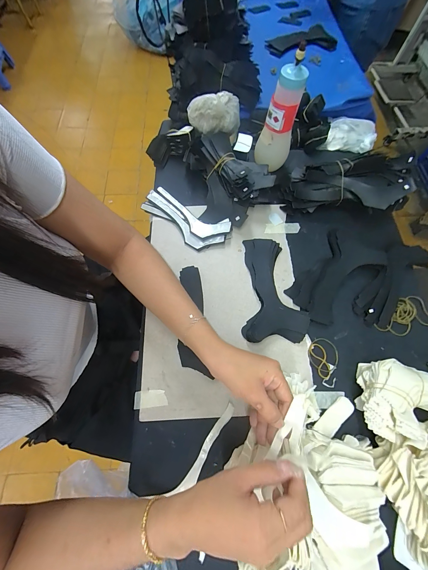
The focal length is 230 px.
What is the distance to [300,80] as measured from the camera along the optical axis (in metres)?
0.371

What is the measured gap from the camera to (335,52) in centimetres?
67.8

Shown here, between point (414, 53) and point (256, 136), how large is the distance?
2.089 metres

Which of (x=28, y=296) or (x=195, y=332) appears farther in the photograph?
(x=195, y=332)

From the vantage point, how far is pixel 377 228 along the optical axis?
0.442m

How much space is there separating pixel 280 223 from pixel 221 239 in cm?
13.4

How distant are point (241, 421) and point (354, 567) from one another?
7.08 inches

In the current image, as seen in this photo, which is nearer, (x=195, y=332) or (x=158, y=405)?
(x=195, y=332)

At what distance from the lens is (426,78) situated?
5.458 ft

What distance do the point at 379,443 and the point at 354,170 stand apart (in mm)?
458

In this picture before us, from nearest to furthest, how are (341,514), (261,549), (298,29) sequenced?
(261,549)
(341,514)
(298,29)

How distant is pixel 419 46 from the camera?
1611 mm

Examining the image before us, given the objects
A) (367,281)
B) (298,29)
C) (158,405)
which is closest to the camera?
(158,405)

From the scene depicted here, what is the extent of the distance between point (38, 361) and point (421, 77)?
2.723 metres

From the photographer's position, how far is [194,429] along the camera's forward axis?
1.115ft

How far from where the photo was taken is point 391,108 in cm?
164.9

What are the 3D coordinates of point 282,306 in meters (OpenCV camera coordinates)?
(0.118, 0.036, 0.396)

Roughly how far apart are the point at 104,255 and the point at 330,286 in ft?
1.223

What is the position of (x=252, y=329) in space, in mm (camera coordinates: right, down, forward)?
(62, 73, 378)

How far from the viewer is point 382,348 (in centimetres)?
38.9

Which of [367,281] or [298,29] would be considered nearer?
[367,281]

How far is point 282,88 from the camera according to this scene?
39.9cm

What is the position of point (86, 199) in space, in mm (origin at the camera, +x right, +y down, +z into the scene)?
(-150, -100, 274)
